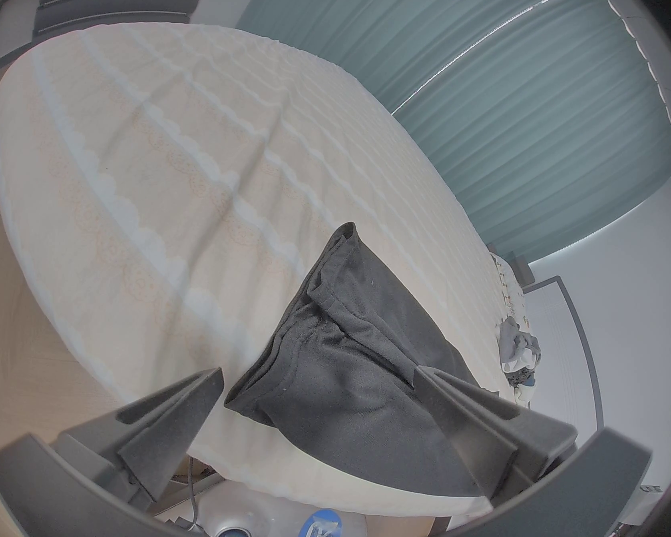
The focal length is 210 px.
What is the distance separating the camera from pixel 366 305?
0.184 meters

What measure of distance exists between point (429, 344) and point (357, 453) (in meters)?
0.158

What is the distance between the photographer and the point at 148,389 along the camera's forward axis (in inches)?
2.75

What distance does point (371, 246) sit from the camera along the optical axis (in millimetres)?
247

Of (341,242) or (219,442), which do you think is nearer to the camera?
(219,442)

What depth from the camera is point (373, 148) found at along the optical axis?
42.1cm

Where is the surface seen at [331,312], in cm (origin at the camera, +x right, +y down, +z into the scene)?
(-0.3, 3.3, 15.5)

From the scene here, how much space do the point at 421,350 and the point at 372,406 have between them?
10.5cm

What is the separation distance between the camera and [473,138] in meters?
1.219

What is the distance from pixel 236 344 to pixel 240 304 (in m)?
0.025

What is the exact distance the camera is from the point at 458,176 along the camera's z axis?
143.7 cm

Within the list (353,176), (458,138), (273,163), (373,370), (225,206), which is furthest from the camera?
(458,138)

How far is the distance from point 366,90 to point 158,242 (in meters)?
1.254

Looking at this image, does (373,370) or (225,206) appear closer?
(225,206)

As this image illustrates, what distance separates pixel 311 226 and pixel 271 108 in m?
0.184

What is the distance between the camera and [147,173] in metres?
0.102

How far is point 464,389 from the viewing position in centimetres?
6.7

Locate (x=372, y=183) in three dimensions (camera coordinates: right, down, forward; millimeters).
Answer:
(63, -141, 330)

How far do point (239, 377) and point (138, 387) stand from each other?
0.183 ft

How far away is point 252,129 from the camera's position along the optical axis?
18.5 cm

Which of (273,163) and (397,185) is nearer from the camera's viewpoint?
(273,163)

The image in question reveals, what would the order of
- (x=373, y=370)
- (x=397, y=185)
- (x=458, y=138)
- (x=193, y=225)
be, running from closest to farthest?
(x=193, y=225), (x=373, y=370), (x=397, y=185), (x=458, y=138)

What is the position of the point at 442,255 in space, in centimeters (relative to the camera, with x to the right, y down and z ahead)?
(23.8, -2.9, 43.6)
